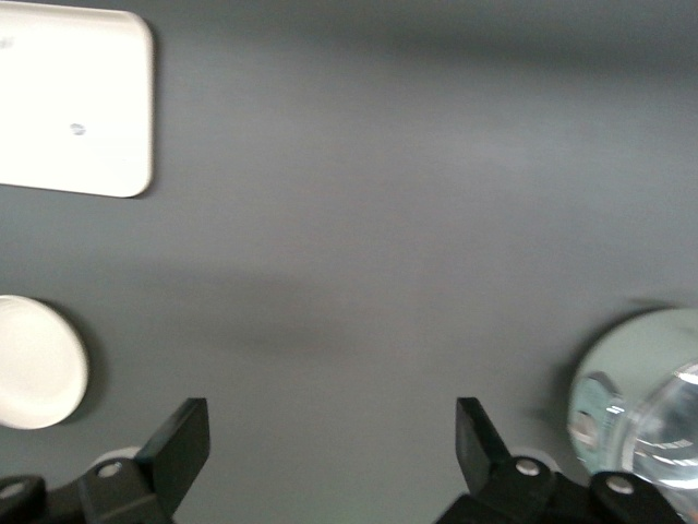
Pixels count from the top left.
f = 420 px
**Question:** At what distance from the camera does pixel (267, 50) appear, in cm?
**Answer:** approximately 50.4 cm

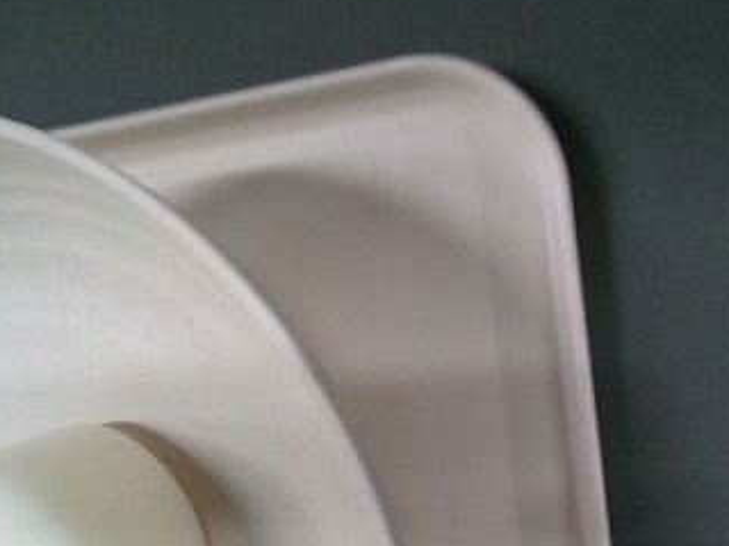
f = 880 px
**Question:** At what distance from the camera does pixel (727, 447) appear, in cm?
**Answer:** approximately 19.8 cm

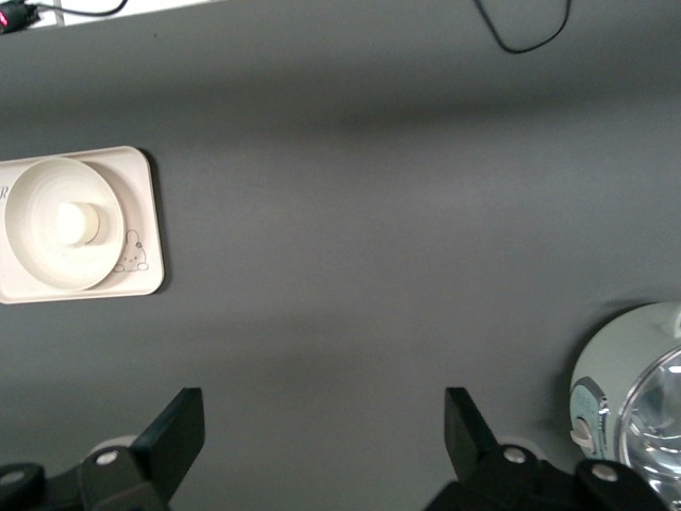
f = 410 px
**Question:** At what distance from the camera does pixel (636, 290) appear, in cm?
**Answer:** approximately 53.9 cm

